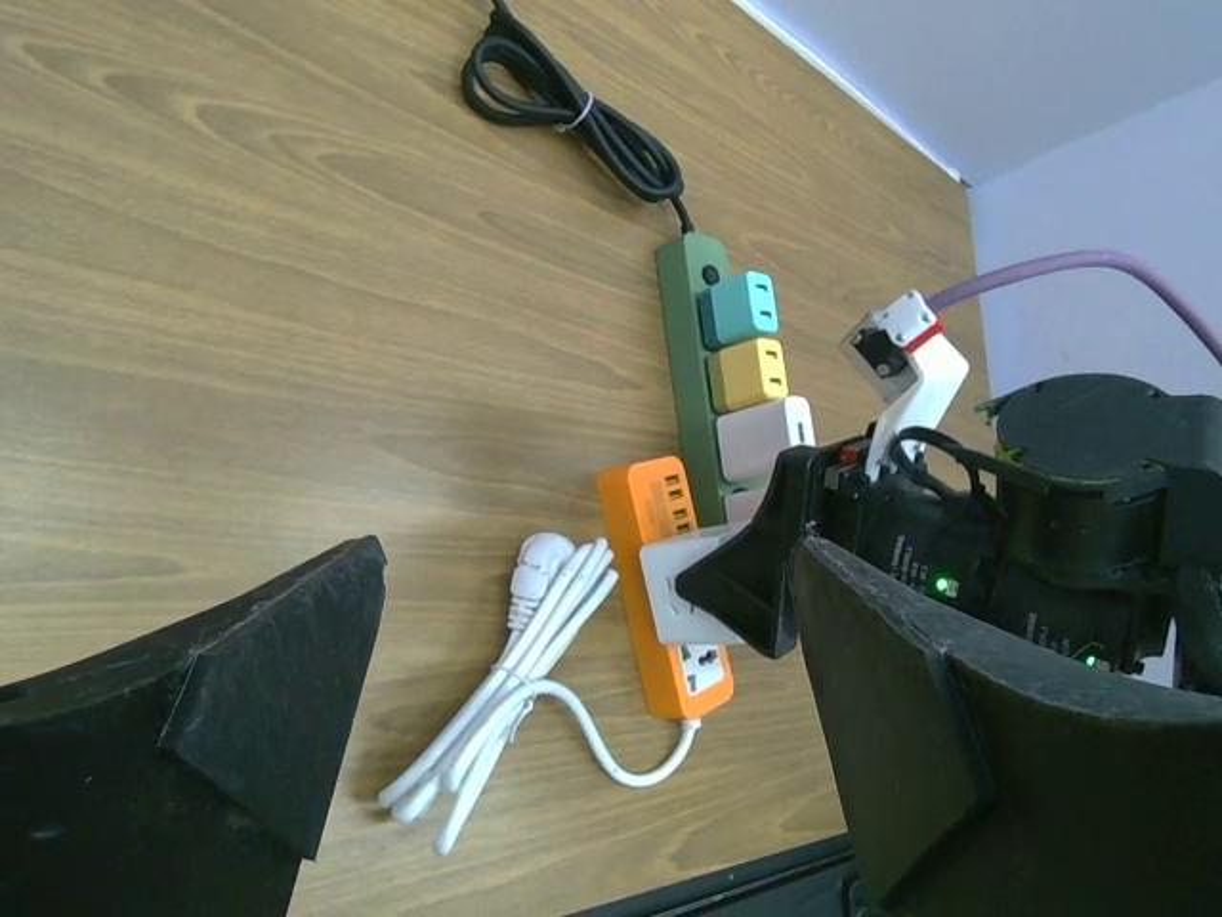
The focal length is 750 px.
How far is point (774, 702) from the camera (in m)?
0.544
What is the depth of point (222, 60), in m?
0.353
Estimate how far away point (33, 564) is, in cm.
27.8
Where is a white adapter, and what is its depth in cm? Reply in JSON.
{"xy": [760, 430], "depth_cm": 46.9}
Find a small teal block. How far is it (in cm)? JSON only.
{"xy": [736, 306], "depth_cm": 48.2}
